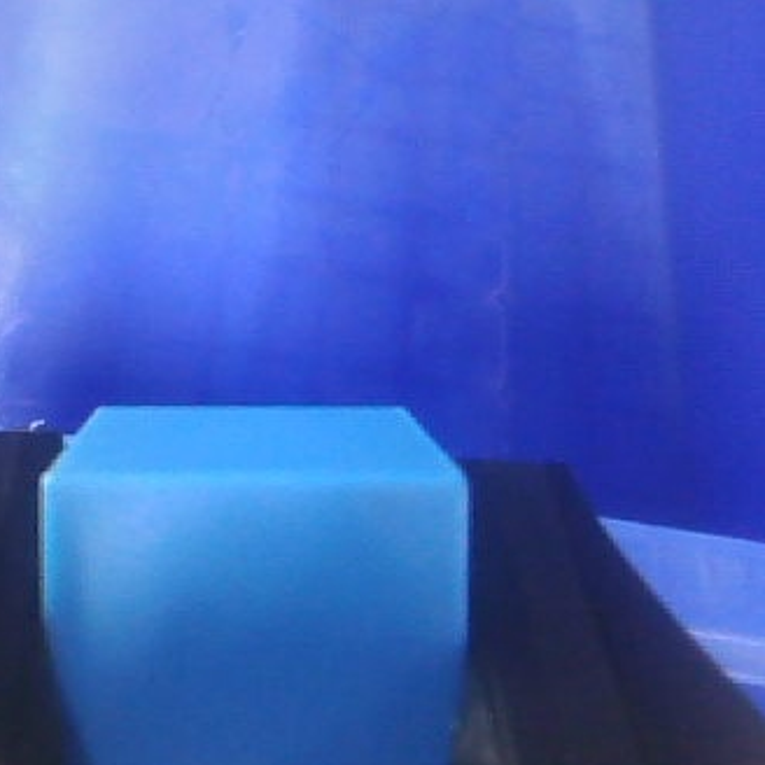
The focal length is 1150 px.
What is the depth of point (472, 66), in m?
0.435
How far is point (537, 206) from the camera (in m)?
0.407
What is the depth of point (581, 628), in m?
0.087
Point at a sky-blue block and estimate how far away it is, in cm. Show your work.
Location: (255, 565)
Endpoints: (52, 649), (462, 649)
Size in the image = 462 - 52 = 410 px
Physical size ~ 3.2 cm
Distance = focal length * physical size / size in the image = 1150 * 3.2 / 410 = 9.0 cm
